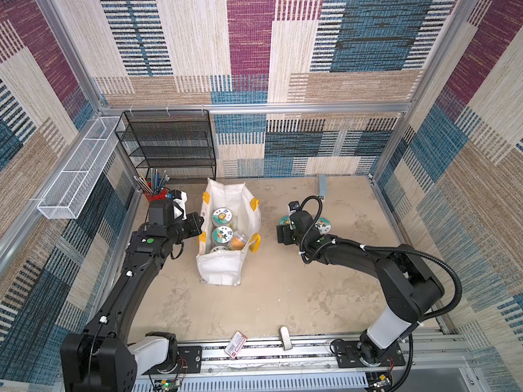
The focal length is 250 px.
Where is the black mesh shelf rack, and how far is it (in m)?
(152, 139), 1.090 m
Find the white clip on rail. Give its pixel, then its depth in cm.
(285, 337), 76.0 cm
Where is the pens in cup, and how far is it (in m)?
(157, 184), 1.066 m
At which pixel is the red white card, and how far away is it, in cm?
(235, 345), 76.8 cm
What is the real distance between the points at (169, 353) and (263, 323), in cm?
30.7
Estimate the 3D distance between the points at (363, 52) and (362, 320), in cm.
89.0
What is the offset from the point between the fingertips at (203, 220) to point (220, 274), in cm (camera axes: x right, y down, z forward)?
4.8, 20.1, 7.4
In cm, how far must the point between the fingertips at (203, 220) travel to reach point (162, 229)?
22.0
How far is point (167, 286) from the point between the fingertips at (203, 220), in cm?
30.3
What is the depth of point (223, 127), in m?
1.050
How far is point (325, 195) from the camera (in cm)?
113.2
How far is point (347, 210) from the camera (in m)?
1.117
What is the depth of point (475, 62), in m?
0.707
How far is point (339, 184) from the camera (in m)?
1.224
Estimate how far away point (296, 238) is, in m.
0.798
